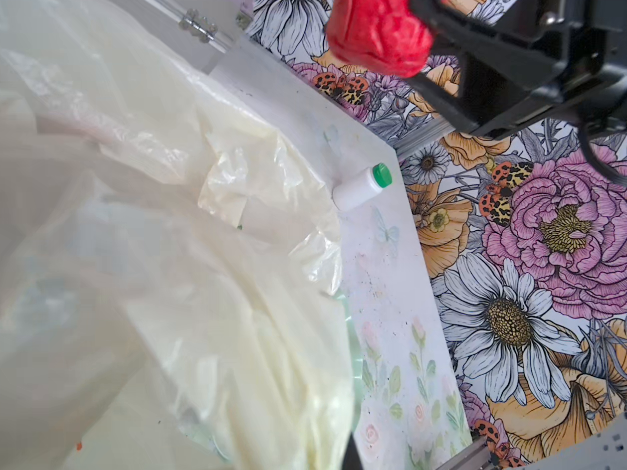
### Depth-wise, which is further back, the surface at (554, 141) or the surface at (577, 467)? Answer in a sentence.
The surface at (554, 141) is farther.

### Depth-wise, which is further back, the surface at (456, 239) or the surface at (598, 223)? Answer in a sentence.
The surface at (456, 239) is farther.

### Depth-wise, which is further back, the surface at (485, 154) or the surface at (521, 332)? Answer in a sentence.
The surface at (485, 154) is farther.

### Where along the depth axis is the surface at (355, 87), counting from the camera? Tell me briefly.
Around 31.5 in.

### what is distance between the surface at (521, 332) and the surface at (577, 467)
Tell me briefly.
Estimated: 18.2 in.

